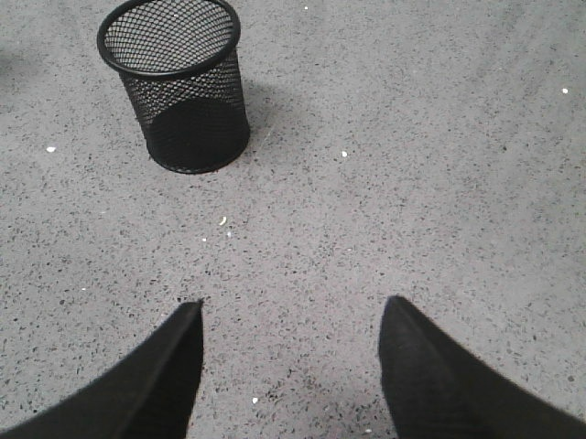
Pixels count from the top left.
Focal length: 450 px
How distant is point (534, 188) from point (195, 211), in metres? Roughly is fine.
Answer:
0.25 metres.
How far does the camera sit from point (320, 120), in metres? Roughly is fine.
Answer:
0.37 metres.
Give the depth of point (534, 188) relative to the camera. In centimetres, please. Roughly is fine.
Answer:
33 centimetres.
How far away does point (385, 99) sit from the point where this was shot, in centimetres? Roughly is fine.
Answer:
38 centimetres.
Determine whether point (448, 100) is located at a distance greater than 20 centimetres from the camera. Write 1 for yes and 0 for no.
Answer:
1
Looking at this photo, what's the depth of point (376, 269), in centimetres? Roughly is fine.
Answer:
30 centimetres.
